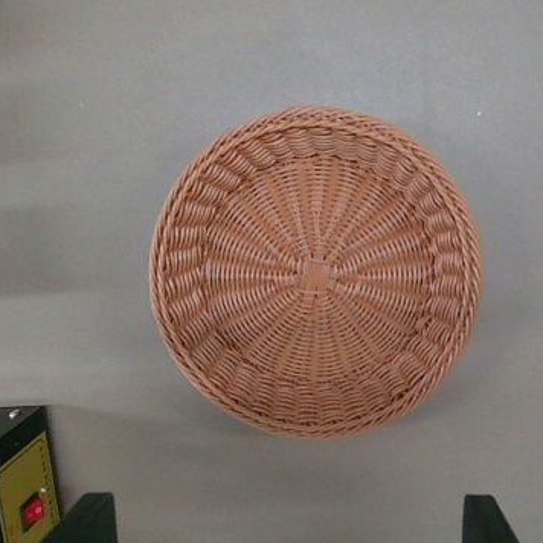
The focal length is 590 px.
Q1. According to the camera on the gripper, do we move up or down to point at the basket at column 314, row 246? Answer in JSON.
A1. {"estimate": "up"}

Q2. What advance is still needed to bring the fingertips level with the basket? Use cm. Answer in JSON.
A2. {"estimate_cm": 40.7}

